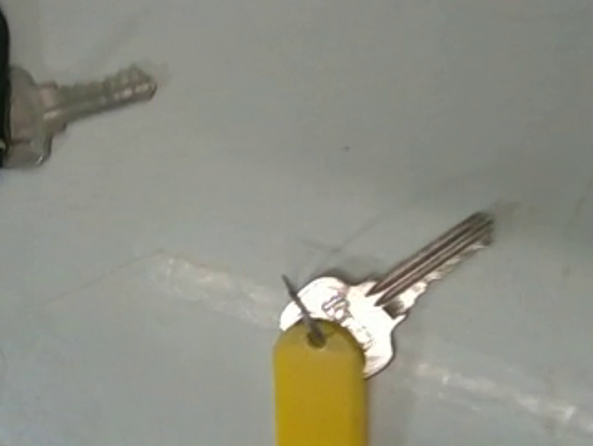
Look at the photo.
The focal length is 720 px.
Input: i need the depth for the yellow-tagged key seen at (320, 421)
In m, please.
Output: Approx. 0.166 m.
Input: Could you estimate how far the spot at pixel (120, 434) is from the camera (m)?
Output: Approx. 0.194 m.
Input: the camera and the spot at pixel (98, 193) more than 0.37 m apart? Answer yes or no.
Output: No.
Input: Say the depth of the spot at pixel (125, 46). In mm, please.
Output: Approx. 169 mm.
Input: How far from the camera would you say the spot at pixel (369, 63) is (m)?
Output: Approx. 0.149 m.
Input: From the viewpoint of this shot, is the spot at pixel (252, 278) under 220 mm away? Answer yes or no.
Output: Yes.
